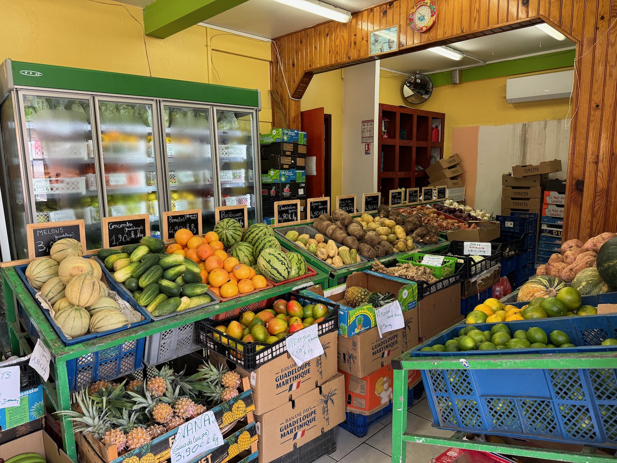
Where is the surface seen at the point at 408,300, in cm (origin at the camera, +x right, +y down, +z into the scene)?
(70, 48, 288)

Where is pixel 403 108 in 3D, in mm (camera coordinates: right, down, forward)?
(1846, -2392, 8031)

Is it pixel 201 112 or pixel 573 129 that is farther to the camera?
pixel 201 112

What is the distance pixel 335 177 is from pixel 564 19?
14.5ft

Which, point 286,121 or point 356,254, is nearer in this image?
point 356,254

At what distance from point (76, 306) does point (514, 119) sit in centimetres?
827

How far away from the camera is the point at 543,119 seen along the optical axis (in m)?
7.63

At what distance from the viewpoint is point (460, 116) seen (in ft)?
29.0

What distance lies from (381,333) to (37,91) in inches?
133

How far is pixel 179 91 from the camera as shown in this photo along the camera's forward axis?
430cm

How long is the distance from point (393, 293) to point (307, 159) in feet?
13.0

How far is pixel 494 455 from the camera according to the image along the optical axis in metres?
1.84

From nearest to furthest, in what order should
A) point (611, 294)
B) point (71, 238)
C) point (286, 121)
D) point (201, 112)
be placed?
point (611, 294) → point (71, 238) → point (201, 112) → point (286, 121)

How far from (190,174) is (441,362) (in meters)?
3.82

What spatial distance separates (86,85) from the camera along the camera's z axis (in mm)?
3707

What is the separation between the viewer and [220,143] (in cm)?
495

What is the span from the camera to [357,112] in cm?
714

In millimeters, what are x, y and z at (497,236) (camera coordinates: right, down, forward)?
(2114, 60, 4625)

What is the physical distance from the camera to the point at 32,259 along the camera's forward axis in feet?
7.85

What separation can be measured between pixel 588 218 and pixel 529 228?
1.46 m

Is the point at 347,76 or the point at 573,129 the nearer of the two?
the point at 573,129

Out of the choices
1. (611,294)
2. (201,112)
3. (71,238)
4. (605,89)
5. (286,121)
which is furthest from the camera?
(286,121)

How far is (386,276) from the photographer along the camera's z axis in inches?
125
